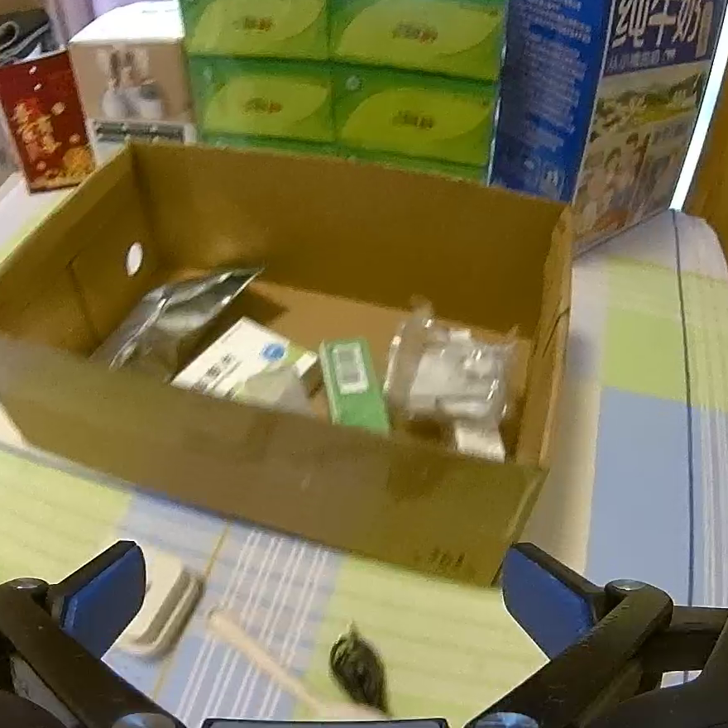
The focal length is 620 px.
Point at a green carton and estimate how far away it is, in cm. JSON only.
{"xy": [356, 380], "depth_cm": 36.9}
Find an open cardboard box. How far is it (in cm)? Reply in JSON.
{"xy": [244, 459], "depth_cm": 30.9}
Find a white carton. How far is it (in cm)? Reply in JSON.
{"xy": [244, 360], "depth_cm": 42.0}
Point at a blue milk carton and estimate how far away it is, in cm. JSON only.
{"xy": [608, 79], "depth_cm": 37.6}
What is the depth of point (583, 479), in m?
0.384
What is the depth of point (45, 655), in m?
0.069
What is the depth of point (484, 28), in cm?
37.8
